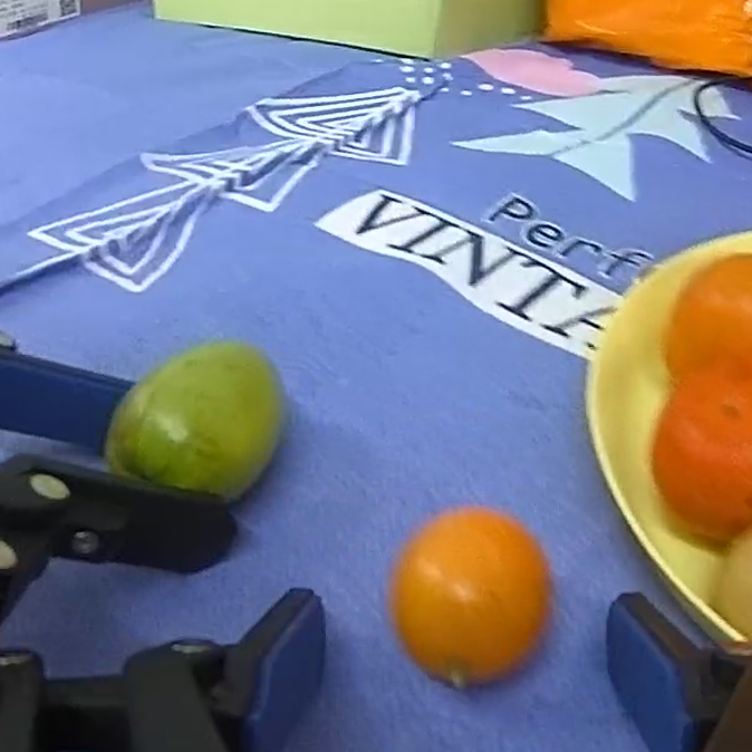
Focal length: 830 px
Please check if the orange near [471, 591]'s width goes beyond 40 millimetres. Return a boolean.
False
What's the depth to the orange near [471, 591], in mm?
~141 millimetres.
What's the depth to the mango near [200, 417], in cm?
~17.4 centimetres.
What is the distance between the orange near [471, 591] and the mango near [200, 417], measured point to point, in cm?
~7.3 centimetres.
